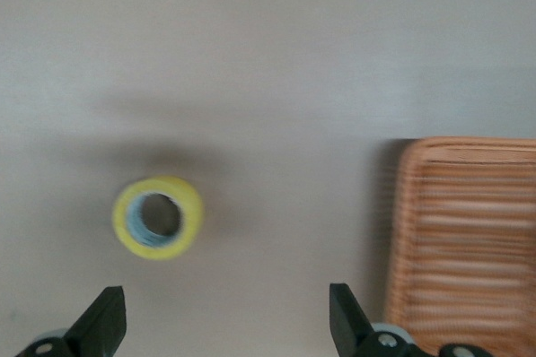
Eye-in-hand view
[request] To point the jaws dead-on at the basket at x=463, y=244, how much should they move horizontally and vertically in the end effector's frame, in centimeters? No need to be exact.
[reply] right 31, down 9
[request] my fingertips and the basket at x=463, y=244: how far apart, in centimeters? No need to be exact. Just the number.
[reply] 44
